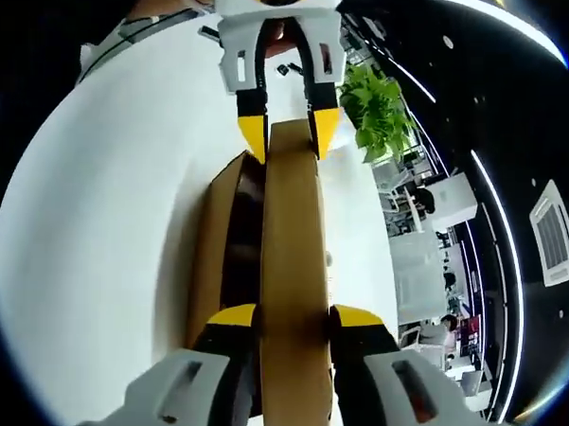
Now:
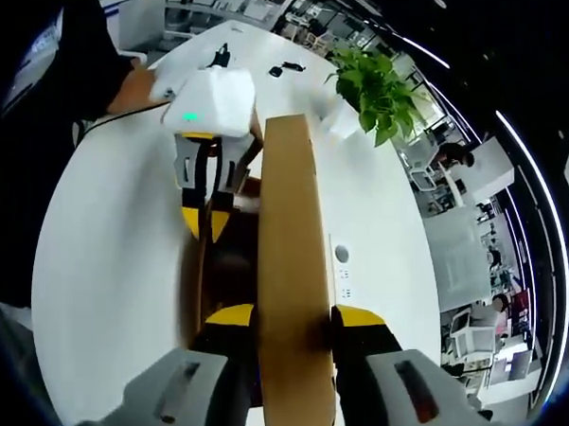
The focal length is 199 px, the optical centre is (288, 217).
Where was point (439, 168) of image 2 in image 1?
[404, 192]
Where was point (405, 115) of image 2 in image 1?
[398, 140]
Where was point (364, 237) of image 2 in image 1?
[344, 246]
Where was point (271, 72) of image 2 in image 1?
[279, 69]
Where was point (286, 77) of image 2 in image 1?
[290, 77]
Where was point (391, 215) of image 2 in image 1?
[365, 229]
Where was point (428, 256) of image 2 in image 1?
[391, 272]
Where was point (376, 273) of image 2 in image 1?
[351, 281]
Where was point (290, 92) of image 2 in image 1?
[292, 93]
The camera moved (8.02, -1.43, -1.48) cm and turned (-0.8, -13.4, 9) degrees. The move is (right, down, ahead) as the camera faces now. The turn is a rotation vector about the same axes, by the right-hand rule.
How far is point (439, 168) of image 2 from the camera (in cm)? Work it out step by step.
Match in image 1: (404, 192)
Lens distortion: too large to triangulate
Estimated depth ≈ 258.9 cm
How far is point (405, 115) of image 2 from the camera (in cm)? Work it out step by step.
Match in image 1: (398, 140)
Lens distortion: too large to triangulate
Estimated depth ≈ 45.7 cm
